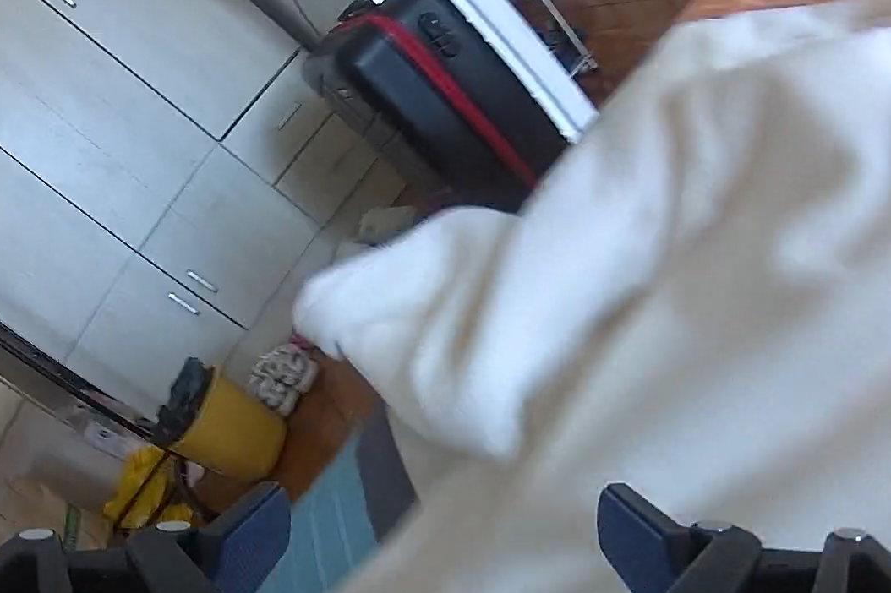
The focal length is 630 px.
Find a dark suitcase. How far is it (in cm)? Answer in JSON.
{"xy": [401, 58], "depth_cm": 83.1}
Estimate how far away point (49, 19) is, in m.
1.166
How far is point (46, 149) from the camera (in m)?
1.258
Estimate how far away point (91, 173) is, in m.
1.333
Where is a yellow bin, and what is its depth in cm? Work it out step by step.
Location: (232, 436)
Edges: (203, 466), (243, 390)
Apparent size = sqrt((243 - 203)^2 + (466 - 390)^2) = 86 px
Actual size ≈ 19.4 cm
Depth = focal length * actual size / apparent size = 630 * 19.4 / 86 = 142.1 cm
